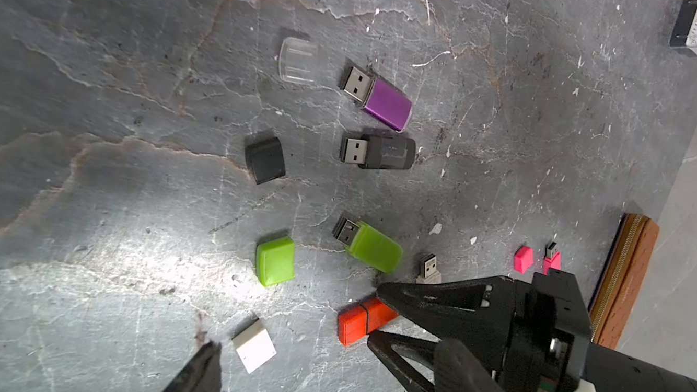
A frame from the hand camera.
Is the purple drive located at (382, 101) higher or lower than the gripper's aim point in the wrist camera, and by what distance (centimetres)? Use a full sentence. For the arm to point straight at the purple drive located at (382, 101), its up/down shift in the gripper's own frame is 3.5 cm up.
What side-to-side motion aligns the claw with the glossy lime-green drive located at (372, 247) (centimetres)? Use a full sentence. Laterally, the glossy lime-green drive located at (372, 247) lies away from the gripper tips by 2.4 cm to the right.
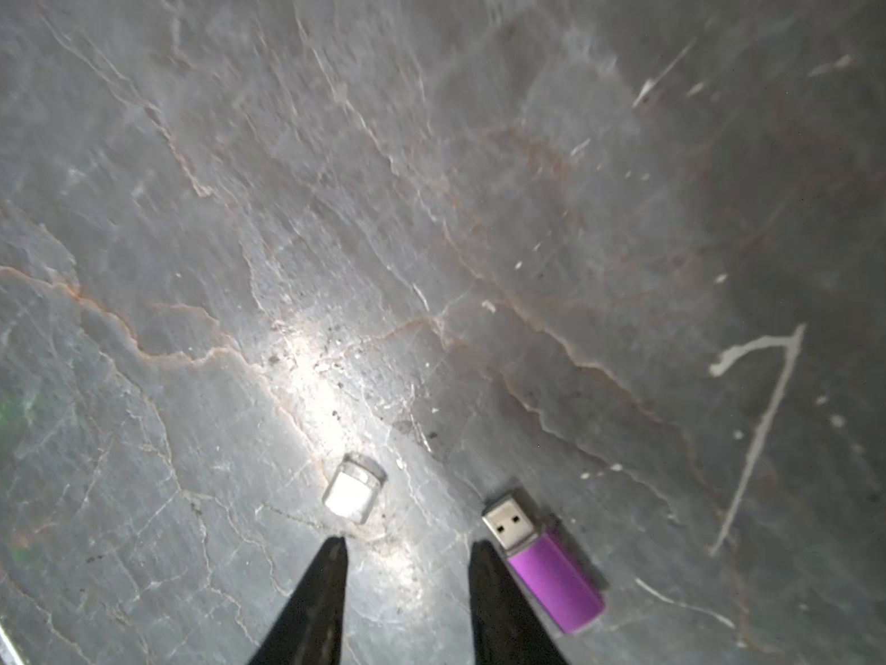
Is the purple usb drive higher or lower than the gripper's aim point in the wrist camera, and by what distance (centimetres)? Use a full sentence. For the arm to point straight at the purple usb drive, its up/down shift in the gripper's own frame is 2.9 cm down.
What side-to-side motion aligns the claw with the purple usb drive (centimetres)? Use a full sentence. Laterally, the purple usb drive lies away from the gripper tips by 4.4 cm to the right.
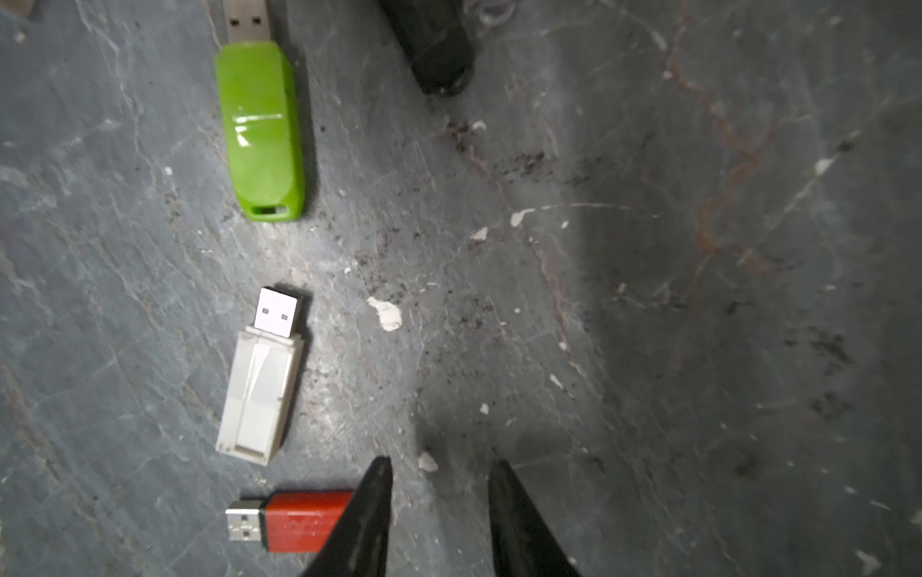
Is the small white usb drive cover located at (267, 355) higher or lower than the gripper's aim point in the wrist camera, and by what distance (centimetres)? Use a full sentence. For the arm to point straight at the small white usb drive cover, its up/down shift in the gripper's own frame is 2.5 cm up.
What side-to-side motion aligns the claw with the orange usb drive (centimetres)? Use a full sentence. Laterally, the orange usb drive lies away from the gripper tips by 5.3 cm to the left.
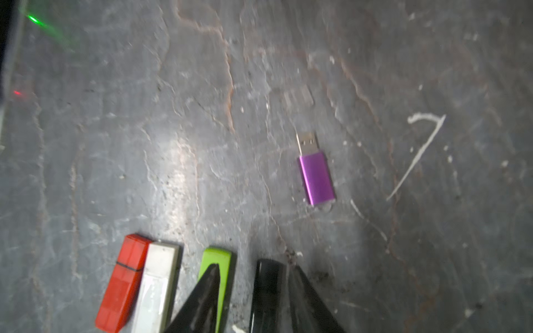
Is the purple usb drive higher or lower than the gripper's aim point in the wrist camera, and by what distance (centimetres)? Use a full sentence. For the arm to point straight at the purple usb drive, its up/down shift in the gripper's own frame is 3.2 cm up.
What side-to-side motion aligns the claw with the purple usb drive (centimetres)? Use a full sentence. Laterally, the purple usb drive lies away from the gripper tips by 3.7 cm to the right.
